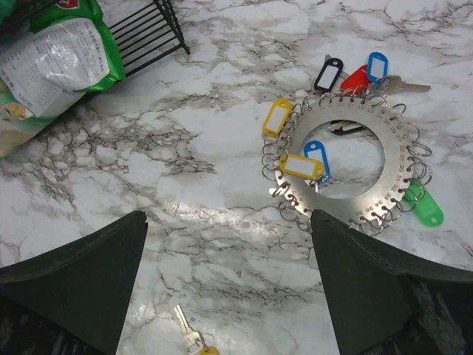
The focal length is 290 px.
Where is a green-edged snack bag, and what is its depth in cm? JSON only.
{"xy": [66, 58], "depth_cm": 33.5}
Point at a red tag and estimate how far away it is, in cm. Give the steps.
Position in the image: (357, 81)
Endpoints: (352, 74), (365, 89)
Apparent size = √((365 − 352)² + (89 − 74)²) = 20 px
Physical size ≈ 2.3 cm
Depth = focal length × physical size / apparent size = 290 × 2.3 / 20 = 33.4 cm
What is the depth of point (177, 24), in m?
0.412
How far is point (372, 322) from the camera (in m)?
0.082
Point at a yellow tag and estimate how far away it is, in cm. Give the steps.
Position in the image: (278, 115)
Endpoints: (268, 135), (286, 99)
Apparent size = √((286 − 268)² + (135 − 99)²) = 40 px
Physical size ≈ 4.9 cm
Depth = focal length × physical size / apparent size = 290 × 4.9 / 40 = 35.5 cm
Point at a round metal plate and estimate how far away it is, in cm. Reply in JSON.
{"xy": [366, 205], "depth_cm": 29.2}
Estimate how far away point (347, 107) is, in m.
0.316
